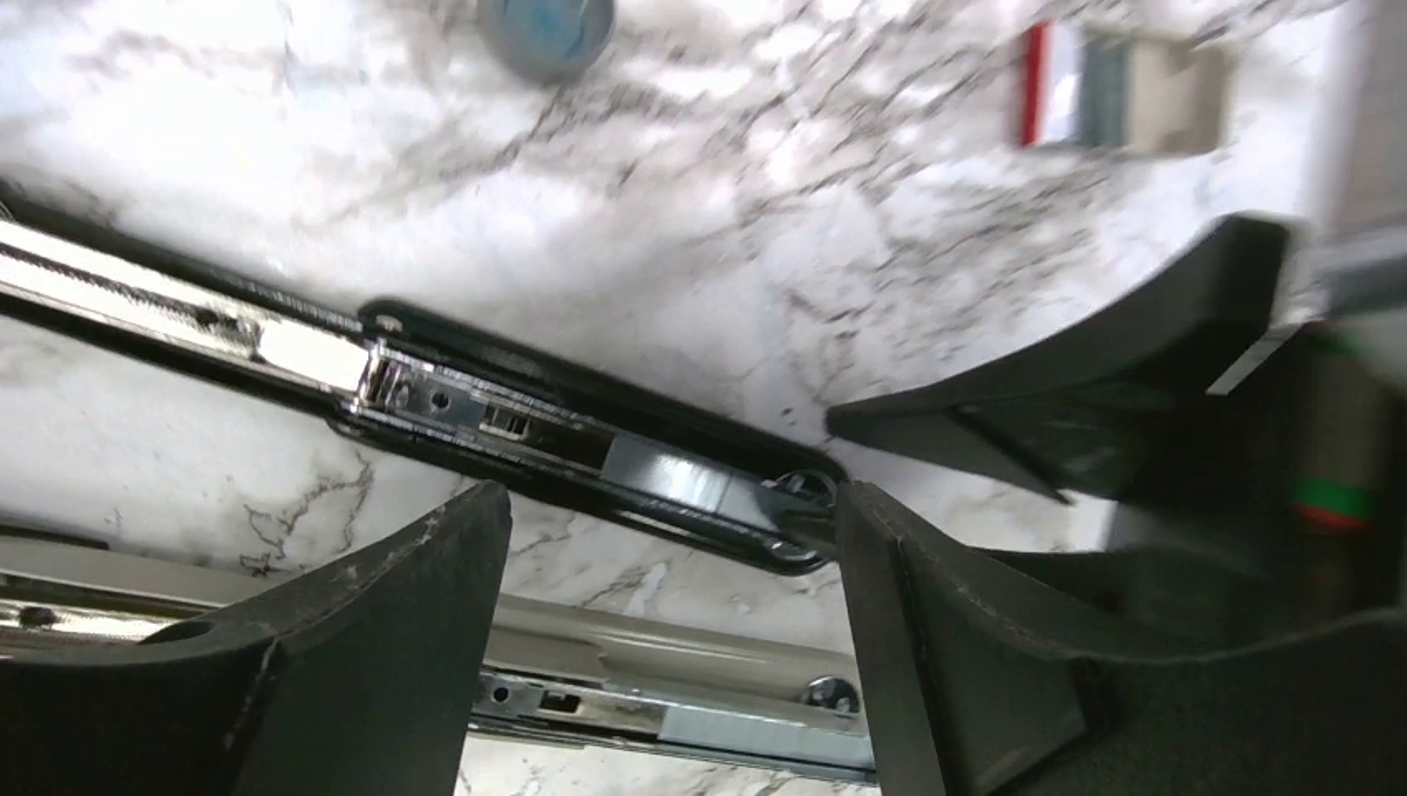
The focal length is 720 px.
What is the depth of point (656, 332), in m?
0.208
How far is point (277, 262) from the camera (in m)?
0.172
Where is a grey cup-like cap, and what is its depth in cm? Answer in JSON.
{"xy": [550, 33], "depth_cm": 18.4}
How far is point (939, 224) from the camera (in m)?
0.237
